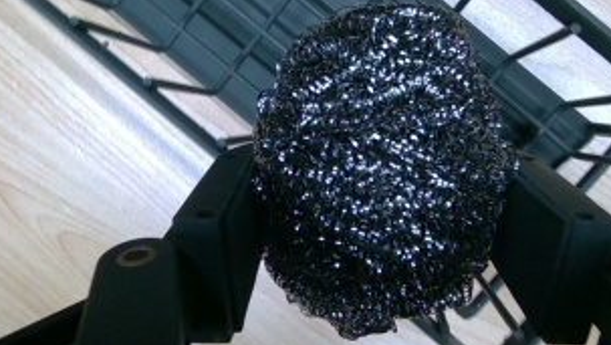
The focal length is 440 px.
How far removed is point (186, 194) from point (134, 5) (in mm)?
95

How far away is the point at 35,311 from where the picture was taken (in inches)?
9.97

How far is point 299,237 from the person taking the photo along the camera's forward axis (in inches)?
2.99

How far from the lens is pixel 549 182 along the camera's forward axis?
3.07 inches

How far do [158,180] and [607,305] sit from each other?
8.24 inches

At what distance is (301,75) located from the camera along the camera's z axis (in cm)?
7.5

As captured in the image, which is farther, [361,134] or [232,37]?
[232,37]

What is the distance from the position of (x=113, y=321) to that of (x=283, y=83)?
0.146 feet

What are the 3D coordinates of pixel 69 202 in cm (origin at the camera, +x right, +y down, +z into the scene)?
(-12.5, 1.6, 24.3)

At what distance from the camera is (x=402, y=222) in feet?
0.228

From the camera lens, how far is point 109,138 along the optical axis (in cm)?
23.6

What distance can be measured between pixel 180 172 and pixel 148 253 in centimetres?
16.6

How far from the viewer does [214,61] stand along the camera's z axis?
0.205 metres

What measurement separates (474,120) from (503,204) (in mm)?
18

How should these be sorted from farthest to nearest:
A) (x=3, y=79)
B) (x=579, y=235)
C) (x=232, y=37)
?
(x=3, y=79)
(x=232, y=37)
(x=579, y=235)

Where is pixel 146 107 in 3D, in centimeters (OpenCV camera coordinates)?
(-8.1, -3.3, 23.1)

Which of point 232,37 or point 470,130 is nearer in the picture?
point 470,130

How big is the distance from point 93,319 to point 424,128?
2.10 inches

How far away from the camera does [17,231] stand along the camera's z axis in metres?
0.250

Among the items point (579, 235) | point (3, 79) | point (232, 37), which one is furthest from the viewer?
point (3, 79)

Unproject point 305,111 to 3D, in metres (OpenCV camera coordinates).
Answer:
(0.000, -0.010, 0.073)

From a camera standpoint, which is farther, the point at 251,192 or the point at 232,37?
the point at 232,37

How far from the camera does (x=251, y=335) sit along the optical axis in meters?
0.236
